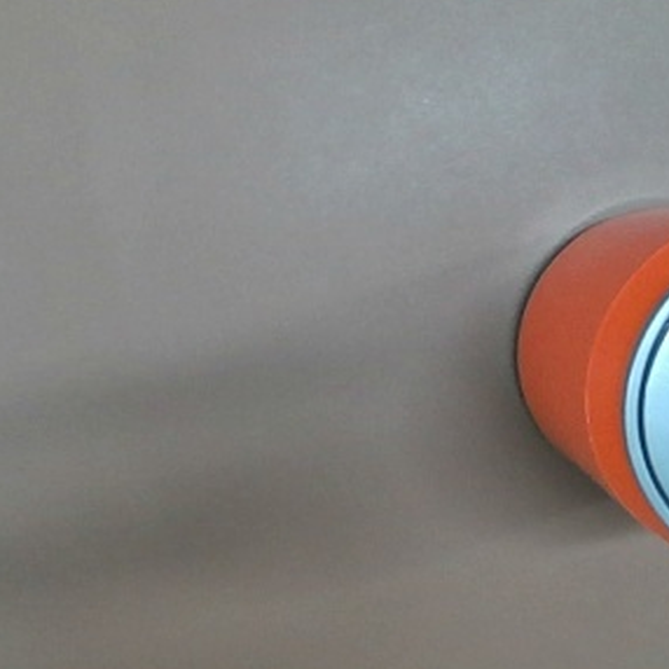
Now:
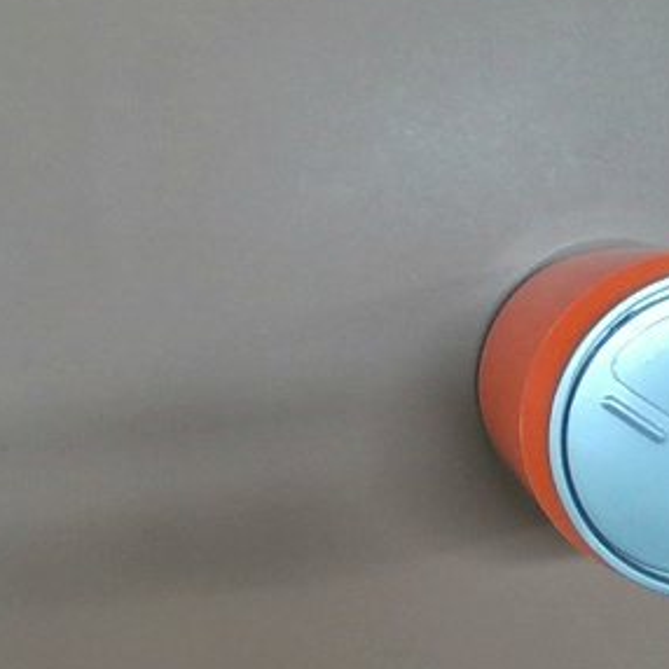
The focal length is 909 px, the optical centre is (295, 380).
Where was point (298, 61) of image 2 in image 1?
[302, 34]
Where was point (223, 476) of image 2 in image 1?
[254, 479]
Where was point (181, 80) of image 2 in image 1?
[179, 63]
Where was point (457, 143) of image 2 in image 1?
[478, 110]
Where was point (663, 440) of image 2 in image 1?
out of view
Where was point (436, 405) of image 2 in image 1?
[473, 388]
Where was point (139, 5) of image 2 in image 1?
out of view
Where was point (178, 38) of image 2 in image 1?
[173, 18]
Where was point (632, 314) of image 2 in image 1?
out of view
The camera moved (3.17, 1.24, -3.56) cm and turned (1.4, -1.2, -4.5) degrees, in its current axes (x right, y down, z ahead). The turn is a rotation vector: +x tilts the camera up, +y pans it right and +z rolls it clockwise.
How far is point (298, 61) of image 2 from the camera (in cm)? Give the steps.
In image 1: (302, 34)
Lens distortion: small
Corrected for the turn = (302, 34) rotated by (-1.4, 1.2, 4.5) degrees = (347, 61)
Disparity in x = 347 - 298 = 49 px
Pixels from centre = 347 - 295 = 52 px
Depth = (focal length * move right - pixels from centre * move ahead) / disparity = (909 * 3.17 - 52 * (-3.56)) / 49 = (2881.53 - (-185.12)) / 49 = 3066.65 / 49 = 62.6 cm
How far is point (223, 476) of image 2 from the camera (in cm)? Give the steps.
In image 1: (254, 479)
Lens distortion: small
Corrected for the turn = (254, 479) rotated by (-1.4, 1.2, 4.5) degrees = (264, 499)
Disparity in x = 264 - 223 = 41 px
Pixels from centre = 264 - 295 = -31 px
Depth = (focal length * move right - pixels from centre * move ahead) / disparity = (909 * 3.17 - (-31) * (-3.56)) / 41 = (2881.53 - 110.36) / 41 = 2771.17 / 41 = 67.6 cm
